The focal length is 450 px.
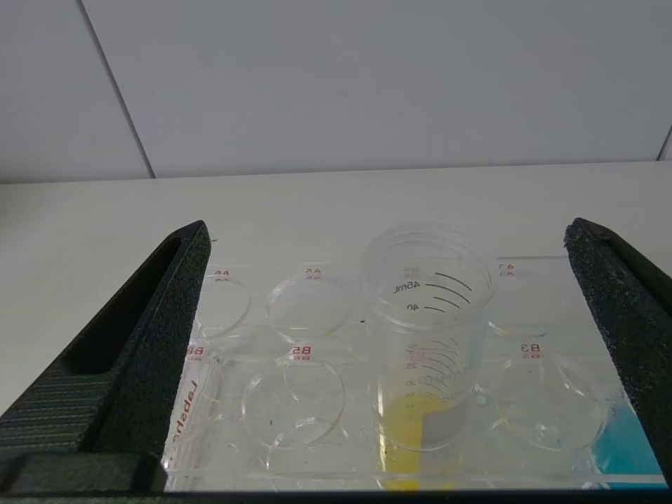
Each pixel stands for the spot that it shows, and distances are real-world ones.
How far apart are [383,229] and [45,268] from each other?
22.6cm

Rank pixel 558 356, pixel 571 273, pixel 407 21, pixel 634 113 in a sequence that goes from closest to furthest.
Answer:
1. pixel 558 356
2. pixel 571 273
3. pixel 407 21
4. pixel 634 113

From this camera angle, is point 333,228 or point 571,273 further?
point 333,228

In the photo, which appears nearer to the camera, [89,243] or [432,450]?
[432,450]

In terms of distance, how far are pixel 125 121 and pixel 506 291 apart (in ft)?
0.98

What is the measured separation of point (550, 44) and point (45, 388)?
0.33 meters

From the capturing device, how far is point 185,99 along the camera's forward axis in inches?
13.12

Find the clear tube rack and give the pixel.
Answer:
(304, 364)

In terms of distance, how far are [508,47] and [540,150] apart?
0.281 ft

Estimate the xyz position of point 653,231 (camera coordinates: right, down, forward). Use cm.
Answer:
(20.5, -1.3, 28.0)

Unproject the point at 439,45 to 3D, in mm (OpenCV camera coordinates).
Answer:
(70, -138, 296)

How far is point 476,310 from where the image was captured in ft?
0.80

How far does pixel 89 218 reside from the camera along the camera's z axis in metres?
0.34

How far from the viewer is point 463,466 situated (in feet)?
0.60

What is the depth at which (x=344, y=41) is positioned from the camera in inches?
11.77

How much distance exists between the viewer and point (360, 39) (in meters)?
0.30

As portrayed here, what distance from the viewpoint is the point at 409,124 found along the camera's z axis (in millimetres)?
334

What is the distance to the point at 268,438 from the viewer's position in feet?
0.66
